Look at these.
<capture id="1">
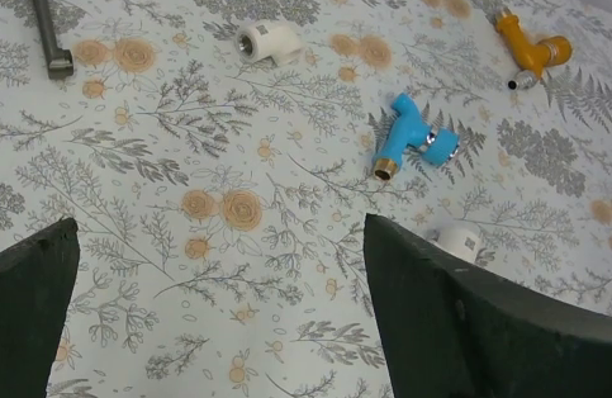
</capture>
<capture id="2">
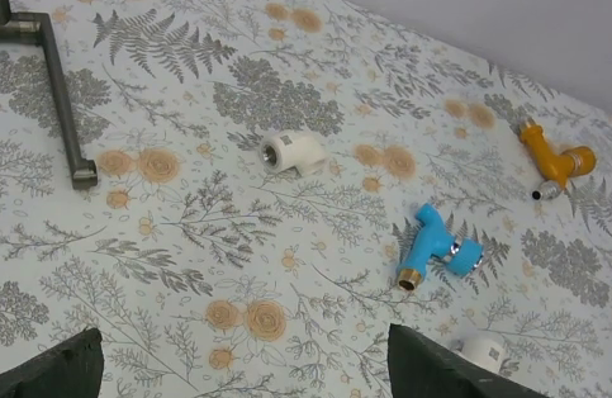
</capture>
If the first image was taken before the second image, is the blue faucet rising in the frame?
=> no
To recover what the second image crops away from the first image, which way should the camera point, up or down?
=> down
